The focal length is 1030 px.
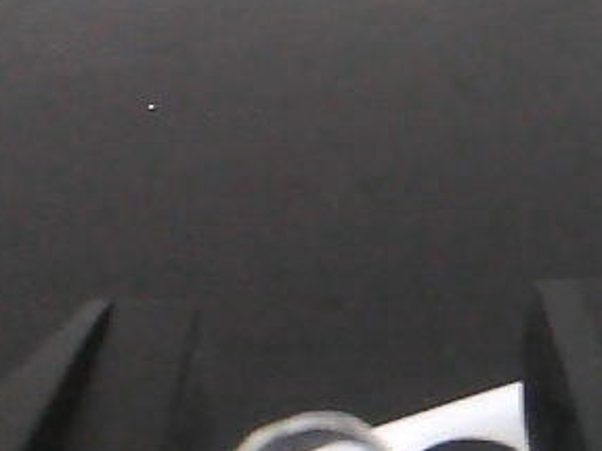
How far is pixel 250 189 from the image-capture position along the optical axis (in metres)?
0.378

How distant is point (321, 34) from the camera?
1.556ft

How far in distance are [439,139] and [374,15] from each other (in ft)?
0.367

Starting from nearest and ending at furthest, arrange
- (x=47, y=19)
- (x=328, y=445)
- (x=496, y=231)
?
(x=328, y=445)
(x=496, y=231)
(x=47, y=19)

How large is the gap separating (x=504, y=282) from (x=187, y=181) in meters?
0.120

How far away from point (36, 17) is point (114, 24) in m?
0.037

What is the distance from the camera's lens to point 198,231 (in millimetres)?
358

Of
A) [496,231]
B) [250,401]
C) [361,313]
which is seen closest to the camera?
[250,401]

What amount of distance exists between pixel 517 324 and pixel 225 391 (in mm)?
91

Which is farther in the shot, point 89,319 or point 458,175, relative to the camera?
point 458,175

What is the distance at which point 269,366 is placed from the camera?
0.309 metres

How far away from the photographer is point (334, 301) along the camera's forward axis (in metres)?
0.331

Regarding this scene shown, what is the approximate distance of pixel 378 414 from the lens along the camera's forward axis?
11.60 inches

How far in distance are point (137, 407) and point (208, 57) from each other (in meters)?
0.370

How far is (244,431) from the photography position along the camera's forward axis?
0.950 feet

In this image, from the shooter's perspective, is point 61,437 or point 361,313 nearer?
point 61,437

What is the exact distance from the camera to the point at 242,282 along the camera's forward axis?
338 mm

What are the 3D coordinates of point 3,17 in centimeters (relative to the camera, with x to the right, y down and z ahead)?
(-13.8, -9.7, 48.5)

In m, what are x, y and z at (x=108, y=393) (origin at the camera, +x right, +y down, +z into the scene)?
(-0.018, 0.016, 0.102)

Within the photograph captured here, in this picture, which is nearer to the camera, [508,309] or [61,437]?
[61,437]

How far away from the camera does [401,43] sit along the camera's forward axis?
0.469 m

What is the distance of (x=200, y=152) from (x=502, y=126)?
0.121 m

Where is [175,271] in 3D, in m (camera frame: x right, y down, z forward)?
(-0.040, 0.014, 0.342)
